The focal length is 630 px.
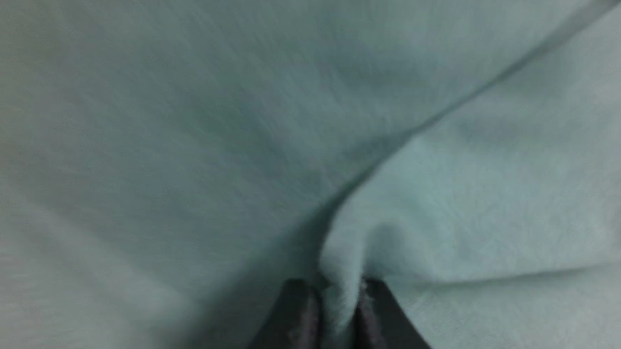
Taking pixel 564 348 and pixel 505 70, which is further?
pixel 564 348

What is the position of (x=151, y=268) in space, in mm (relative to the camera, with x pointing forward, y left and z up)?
(141, 35, -21)

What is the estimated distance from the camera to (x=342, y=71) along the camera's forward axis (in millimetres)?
124

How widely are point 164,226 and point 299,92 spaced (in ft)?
0.14

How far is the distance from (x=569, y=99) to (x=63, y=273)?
114 mm

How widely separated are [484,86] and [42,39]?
0.09 meters

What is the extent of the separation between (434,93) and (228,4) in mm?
44

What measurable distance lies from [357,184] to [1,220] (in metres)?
0.08

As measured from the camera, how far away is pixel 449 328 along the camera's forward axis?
0.477ft

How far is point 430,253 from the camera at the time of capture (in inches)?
5.34

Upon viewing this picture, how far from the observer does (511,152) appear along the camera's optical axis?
0.13m

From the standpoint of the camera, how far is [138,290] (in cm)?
14.3

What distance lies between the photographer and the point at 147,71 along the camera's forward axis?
0.406ft

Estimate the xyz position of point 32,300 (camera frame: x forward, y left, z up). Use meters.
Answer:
(0.144, 0.063, -0.028)

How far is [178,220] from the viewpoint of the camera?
5.38 inches

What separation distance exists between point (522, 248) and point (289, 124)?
58 mm

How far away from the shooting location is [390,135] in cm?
13.0

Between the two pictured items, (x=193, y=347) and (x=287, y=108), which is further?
(x=193, y=347)

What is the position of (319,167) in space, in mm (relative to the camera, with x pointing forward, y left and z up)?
(132, -2, 1)

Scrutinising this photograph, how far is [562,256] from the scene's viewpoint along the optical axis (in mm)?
138
